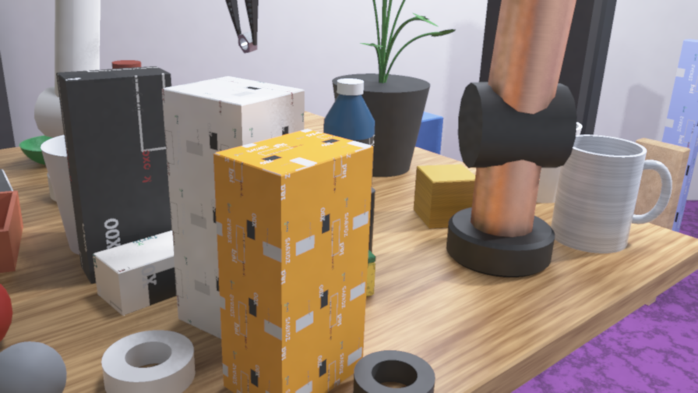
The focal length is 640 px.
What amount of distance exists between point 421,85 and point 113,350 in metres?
0.561

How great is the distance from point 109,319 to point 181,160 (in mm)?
158

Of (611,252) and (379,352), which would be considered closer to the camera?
(379,352)

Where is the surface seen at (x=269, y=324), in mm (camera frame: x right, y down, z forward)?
(-49, 80, 397)

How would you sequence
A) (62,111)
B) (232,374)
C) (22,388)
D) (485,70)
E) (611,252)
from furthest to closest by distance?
(485,70)
(611,252)
(62,111)
(232,374)
(22,388)

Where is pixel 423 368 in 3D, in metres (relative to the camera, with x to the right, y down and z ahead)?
(0.052, 0.120, 0.447)

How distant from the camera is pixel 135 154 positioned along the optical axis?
0.564 m

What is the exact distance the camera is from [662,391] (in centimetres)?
181.1

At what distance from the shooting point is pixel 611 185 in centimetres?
65.1

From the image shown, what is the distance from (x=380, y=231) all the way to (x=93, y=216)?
0.300 meters

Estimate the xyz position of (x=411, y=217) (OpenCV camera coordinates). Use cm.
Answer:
(7.4, 2.4, 75.4)

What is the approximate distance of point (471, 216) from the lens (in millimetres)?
651

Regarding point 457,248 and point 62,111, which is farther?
point 457,248

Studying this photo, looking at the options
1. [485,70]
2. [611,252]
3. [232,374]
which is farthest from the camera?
[485,70]

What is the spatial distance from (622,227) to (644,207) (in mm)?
1688

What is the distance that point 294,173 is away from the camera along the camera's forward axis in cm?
36.3

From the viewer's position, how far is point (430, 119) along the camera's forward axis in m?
2.069

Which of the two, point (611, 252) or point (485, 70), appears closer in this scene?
point (611, 252)

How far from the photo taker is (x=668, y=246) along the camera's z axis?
0.701m

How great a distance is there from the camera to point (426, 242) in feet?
2.256

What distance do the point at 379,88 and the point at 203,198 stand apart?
0.427 metres

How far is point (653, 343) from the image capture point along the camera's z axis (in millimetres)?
2040

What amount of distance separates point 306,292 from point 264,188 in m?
0.076
